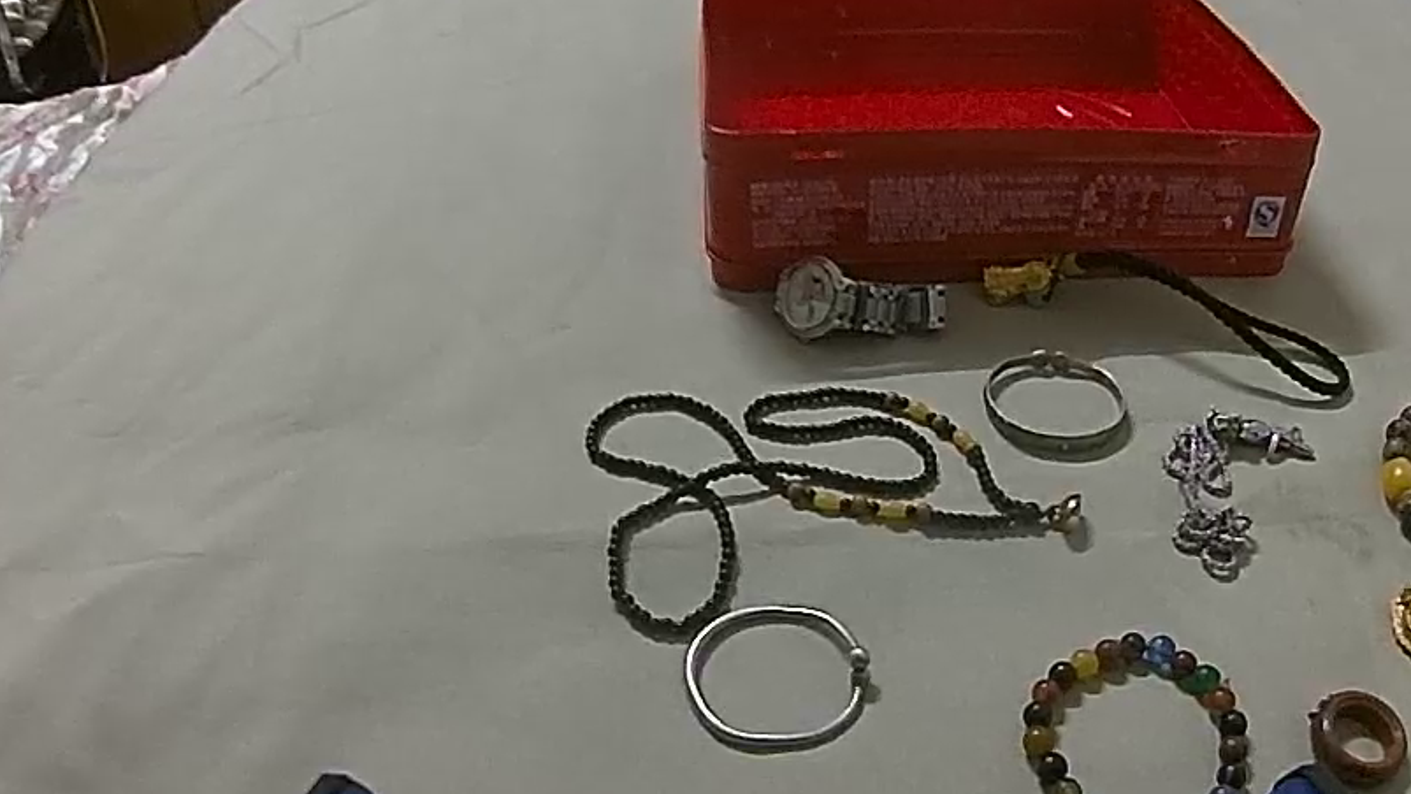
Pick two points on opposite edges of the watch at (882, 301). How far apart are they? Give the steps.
Real size ≈ 6.4 cm
Edge pixels: (772, 301), (946, 301)
Size in the image = 946 - 772 = 174 px
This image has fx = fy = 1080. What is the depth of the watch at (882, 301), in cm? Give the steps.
Distance = focal length × real size / size in the image = 1080 × 6.4 / 174 = 39.7 cm
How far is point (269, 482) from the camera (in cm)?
33.5
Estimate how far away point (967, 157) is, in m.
0.380
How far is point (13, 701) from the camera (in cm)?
26.4
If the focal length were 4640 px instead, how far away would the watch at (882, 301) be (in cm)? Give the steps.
Distance = focal length × real size / size in the image = 4640 × 6.4 / 174 = 170.7 cm
